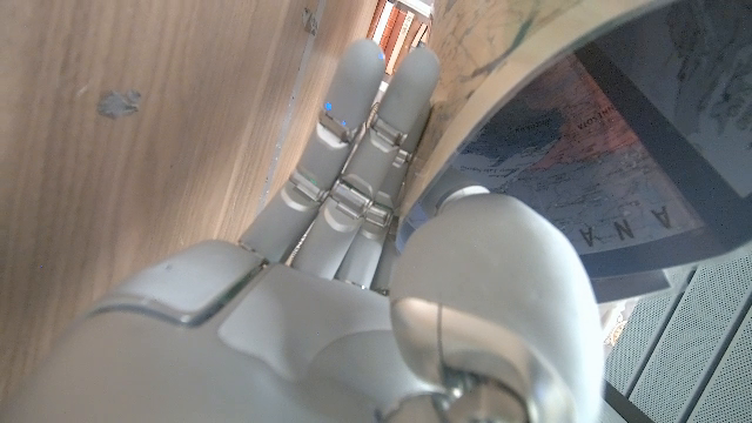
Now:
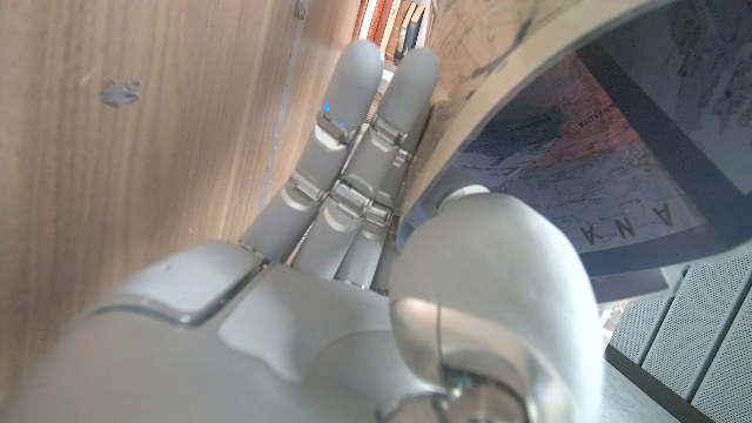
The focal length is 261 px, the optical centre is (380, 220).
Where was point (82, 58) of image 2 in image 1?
[81, 69]
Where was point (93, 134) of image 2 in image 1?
[86, 146]
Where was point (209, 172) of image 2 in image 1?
[206, 182]
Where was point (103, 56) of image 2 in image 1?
[104, 68]
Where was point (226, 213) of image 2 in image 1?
[220, 223]
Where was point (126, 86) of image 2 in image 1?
[126, 97]
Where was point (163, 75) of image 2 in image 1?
[167, 87]
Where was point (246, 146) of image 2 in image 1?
[246, 156]
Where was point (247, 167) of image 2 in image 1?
[246, 177]
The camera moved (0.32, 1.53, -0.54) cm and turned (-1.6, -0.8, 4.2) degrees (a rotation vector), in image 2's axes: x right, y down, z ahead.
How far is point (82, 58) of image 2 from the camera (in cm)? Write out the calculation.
In image 1: (81, 69)
Lens distortion: small, but non-square pixels can throw off triangulation
Estimated depth ≈ 13.0 cm
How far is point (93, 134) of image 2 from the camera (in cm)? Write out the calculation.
In image 1: (86, 146)
Lens distortion: small
Corrected for the turn = (86, 146) rotated by (1.6, 0.8, -4.2) degrees = (87, 161)
Shift in y = 161 - 134 = 27 px
Pixels from centre = 161 - 220 = -59 px
Depth = (focal length * move down - pixels from centre * move ahead) / shift = (261 * 1.53 - (-59) * (-0.54)) / 27 = (399.33 - 31.86) / 27 = 367.47 / 27 = 13.6 cm
